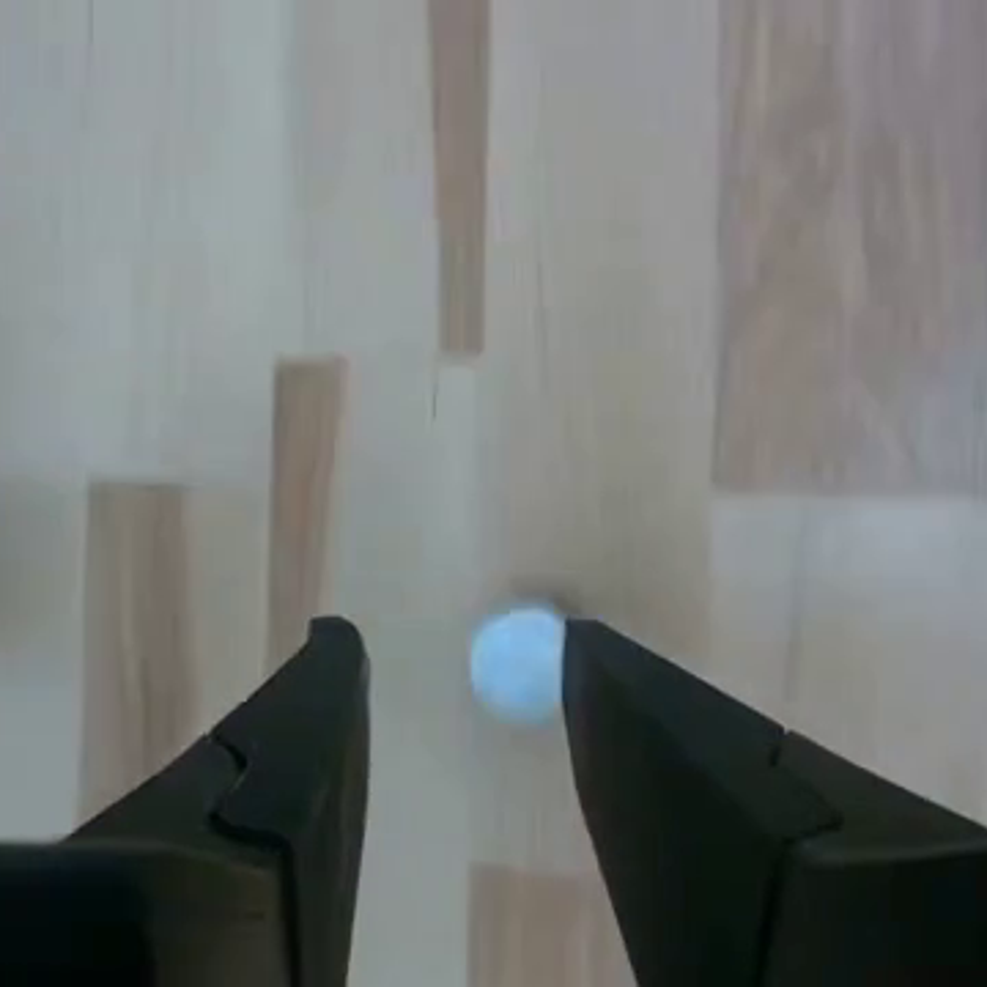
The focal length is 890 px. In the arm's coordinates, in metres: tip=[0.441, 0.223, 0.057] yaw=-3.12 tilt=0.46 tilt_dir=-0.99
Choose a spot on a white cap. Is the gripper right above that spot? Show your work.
White cap: pixel (516, 662)
Going straight down, the gripper lands at: (520, 607)
Offset right in the image ≈ 0.001 m
Offset up in the image ≈ -0.009 m
Image right, in the arm's axes = (cos(yaw), sin(yaw)) = (cos(-3.12), sin(-3.12)) = (-1.000, -0.022)
Image up, in the arm's axes = (-sin(yaw), cos(yaw)) = (0.022, -1.000)
Move = offset right * image right + offset up * image up = 0.001 * (-1.000, -0.022) + (-0.009) * (0.022, -1.000) = (-0.001, 0.009) m
Goal = tip + move = (0.441, 0.223) + (-0.001, 0.009) = (0.440, 0.232) m
Length of the move = sqrt((-0.001)^2 + 0.009^2) = 0.009 m
Lined up (within 0.02 m)? 0.009 < 0.02, so yes
